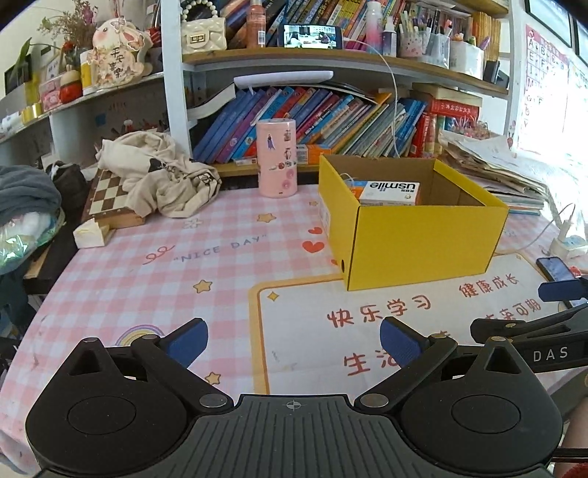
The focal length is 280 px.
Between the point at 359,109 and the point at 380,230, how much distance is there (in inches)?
19.62

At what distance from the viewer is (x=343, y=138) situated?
2.213 ft

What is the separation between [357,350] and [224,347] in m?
0.14

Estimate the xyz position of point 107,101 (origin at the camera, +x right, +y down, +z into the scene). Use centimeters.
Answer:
(-64.2, -52.0, 66.3)

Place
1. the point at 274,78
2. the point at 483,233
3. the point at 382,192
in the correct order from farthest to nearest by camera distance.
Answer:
the point at 274,78 → the point at 382,192 → the point at 483,233

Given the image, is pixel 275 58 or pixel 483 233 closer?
pixel 483 233

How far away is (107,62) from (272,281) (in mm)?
615

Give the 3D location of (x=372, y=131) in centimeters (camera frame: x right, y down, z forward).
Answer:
(20.8, -33.2, 67.2)

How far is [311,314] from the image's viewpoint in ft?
1.03

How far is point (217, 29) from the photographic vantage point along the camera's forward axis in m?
0.42

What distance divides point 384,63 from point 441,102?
0.826 ft

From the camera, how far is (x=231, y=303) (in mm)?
328

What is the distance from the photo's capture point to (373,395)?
62 mm

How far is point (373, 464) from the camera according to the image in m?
0.04

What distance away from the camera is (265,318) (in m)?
0.31

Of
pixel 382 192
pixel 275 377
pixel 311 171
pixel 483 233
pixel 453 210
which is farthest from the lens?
pixel 311 171

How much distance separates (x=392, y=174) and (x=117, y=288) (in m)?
0.50

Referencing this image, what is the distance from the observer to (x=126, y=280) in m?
0.36

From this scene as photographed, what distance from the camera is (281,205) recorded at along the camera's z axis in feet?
1.80

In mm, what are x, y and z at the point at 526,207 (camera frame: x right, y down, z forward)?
(621, -126, 539)

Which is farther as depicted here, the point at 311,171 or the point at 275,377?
the point at 311,171

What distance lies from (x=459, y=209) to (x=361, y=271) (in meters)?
0.15

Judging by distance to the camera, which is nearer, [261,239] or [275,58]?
[261,239]
